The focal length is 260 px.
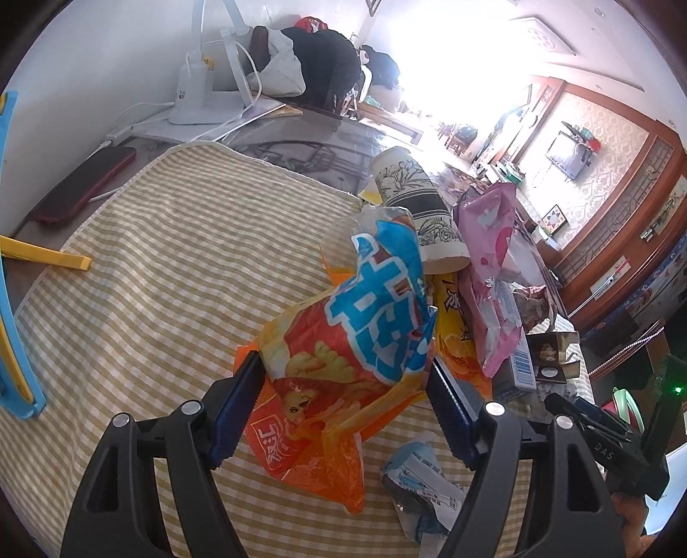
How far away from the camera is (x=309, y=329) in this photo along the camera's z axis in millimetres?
95

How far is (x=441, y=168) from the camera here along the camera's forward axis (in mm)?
576

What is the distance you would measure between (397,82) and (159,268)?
363.6 centimetres

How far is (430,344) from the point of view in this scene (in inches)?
3.84

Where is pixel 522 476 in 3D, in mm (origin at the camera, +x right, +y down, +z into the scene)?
(172, 179, 161)

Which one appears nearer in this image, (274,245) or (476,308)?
(476,308)

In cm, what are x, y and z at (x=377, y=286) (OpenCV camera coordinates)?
(1.2, -0.1, 9.3)

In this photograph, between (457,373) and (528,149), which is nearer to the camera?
(457,373)

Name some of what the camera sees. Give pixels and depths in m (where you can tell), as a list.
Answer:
- dark phone [82, 189]
- pink wrapper [490, 266]: 0.166 m
- checked cloth [150, 258]: 0.174 m
- printed paper cup [417, 206]: 0.159 m

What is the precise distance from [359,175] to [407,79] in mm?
3618

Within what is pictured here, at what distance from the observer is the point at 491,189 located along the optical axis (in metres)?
0.17

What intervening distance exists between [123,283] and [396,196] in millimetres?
211

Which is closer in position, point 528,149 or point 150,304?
point 150,304

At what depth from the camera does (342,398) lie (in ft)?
0.31

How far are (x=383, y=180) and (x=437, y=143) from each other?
4825 millimetres

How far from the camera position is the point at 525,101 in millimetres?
2763

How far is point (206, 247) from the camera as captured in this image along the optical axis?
20.2 cm

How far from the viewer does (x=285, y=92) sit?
1.714 ft
